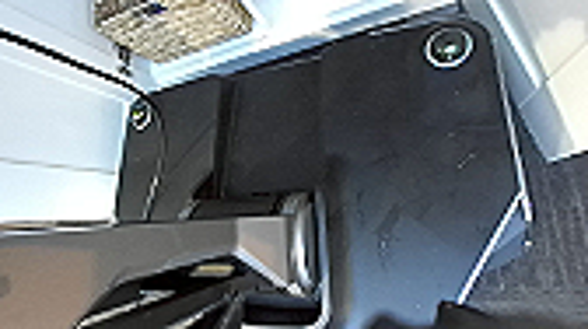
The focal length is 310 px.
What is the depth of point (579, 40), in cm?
33.5
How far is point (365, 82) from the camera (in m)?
0.447
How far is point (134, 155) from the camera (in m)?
0.601
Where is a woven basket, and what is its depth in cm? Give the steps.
Pixel: (169, 22)
Opposite edges: (99, 31), (250, 31)
Span in pixels = 250 − 99 = 151 px
True span ≈ 34.4 cm
Depth = focal length × true span / span in pixels = 310 × 34.4 / 151 = 70.6 cm
